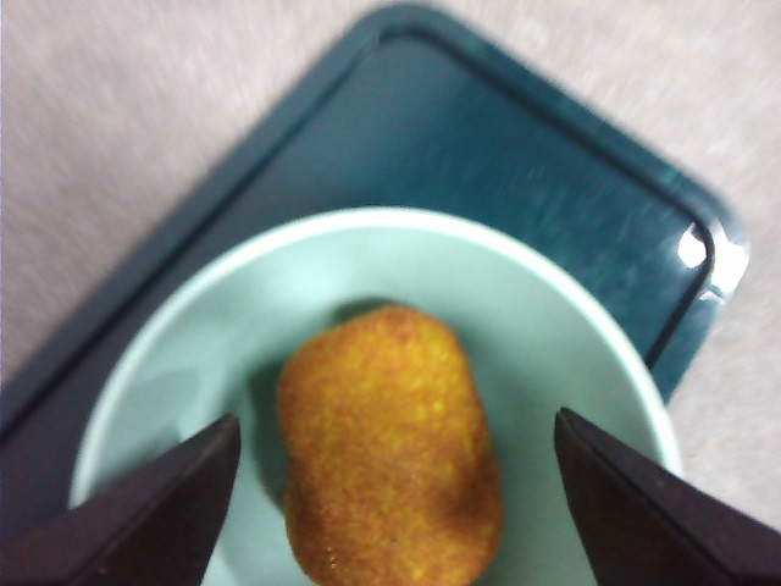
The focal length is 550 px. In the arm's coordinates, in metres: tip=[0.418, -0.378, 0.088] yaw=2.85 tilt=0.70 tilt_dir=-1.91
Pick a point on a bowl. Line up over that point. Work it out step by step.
Bowl: at (546, 348)
Where the gripper would land: (402, 430)
Offset right in the image ≈ 0.039 m
Offset up in the image ≈ 0.022 m
Image right, in the arm's axes = (cos(yaw), sin(yaw)) = (cos(2.85), sin(2.85)) = (-0.958, 0.287)
Image up, in the arm's axes = (-sin(yaw), cos(yaw)) = (-0.287, -0.958)
Move = offset right × image right + offset up × image up = 0.039 × (-0.958, 0.287) + 0.022 × (-0.287, -0.958) = (-0.044, -0.010) m
New position = tip + move = (0.418, -0.378) + (-0.044, -0.010) = (0.374, -0.388) m
Length of the move = √((-0.044)² + (-0.010)²) = 0.045 m
Lined up before moving (within 0.02 m)? 0.045 ≥ 0.02, so no
